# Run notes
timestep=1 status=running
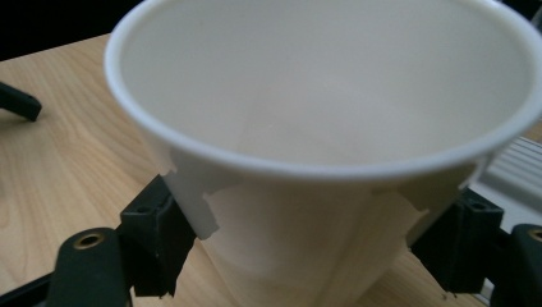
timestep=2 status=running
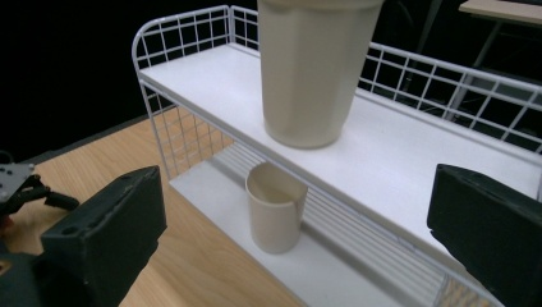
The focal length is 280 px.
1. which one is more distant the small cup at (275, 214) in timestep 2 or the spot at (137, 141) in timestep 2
The spot at (137, 141) in timestep 2.
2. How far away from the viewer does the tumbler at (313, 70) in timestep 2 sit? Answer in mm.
Roughly 182 mm.
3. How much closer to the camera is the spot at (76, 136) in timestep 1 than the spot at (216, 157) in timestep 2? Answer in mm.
257 mm.
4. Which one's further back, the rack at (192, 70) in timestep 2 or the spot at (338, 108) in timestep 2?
The rack at (192, 70) in timestep 2.
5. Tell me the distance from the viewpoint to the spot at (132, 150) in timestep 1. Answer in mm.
Roughly 236 mm.
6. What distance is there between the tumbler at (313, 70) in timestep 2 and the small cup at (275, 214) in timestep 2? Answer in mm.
Roughly 168 mm.
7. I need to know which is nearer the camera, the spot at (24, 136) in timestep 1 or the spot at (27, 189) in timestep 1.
The spot at (27, 189) in timestep 1.
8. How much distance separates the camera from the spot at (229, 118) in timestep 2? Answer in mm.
Roughly 258 mm.
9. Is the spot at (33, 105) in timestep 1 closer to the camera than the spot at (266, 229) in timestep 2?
Yep.
